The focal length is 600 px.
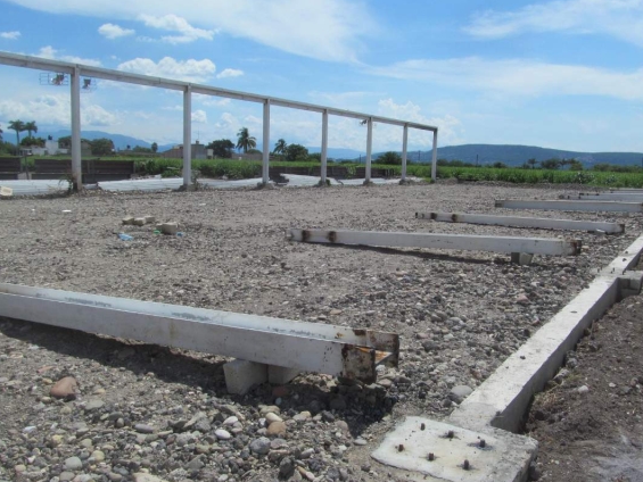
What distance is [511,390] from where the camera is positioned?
2.89 metres

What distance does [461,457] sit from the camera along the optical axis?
2.27 meters

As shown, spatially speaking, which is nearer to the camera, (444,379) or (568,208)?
(444,379)

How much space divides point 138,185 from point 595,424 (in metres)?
15.5

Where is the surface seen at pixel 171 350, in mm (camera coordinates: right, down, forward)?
(-850, 622, 3384)

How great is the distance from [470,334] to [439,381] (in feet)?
2.90

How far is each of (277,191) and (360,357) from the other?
55.4 feet

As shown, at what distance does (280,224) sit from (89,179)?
42.5ft

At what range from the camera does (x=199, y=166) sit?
32.6 metres

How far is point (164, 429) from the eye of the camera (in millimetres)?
2516

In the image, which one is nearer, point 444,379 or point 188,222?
point 444,379

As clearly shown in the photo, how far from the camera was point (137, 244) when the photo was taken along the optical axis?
22.4 feet

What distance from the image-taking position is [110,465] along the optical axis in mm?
2242

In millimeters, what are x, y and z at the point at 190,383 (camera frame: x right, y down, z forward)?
(-651, 710, 2970)

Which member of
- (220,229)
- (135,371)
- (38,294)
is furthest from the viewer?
(220,229)

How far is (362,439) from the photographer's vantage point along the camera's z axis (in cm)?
247

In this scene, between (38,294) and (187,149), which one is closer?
(38,294)

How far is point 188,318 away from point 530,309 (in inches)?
105

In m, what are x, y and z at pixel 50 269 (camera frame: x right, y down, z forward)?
(-2.43, 0.26, 5.37)

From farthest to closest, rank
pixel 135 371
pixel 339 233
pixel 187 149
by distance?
1. pixel 187 149
2. pixel 339 233
3. pixel 135 371

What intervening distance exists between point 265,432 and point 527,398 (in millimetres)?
1393

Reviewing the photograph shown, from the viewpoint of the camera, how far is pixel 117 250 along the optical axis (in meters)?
6.47

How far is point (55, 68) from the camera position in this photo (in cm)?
1423
